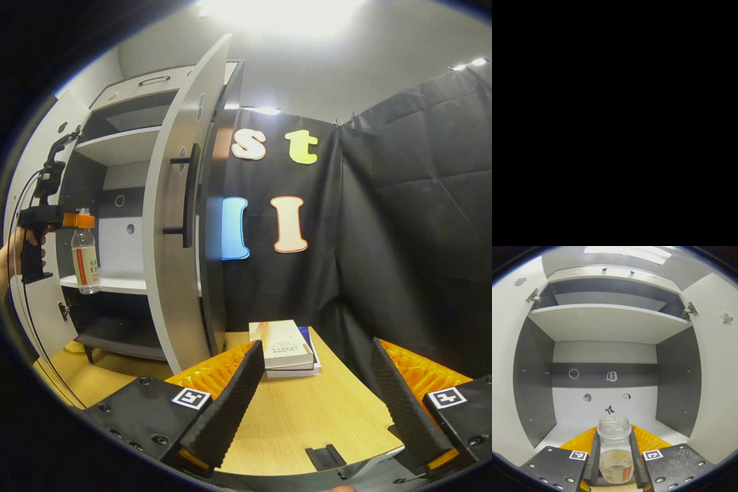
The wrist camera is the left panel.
**Of the surface at (465, 231) and the surface at (163, 201), which is a longer way from the camera?**
It's the surface at (465, 231).

**Would you say the surface at (343, 342) sits under 60cm away from the camera?**
No

**I want to know how far the surface at (209, 182) is from the camera. I need it in centimeters.**
I'd say 49.4cm.

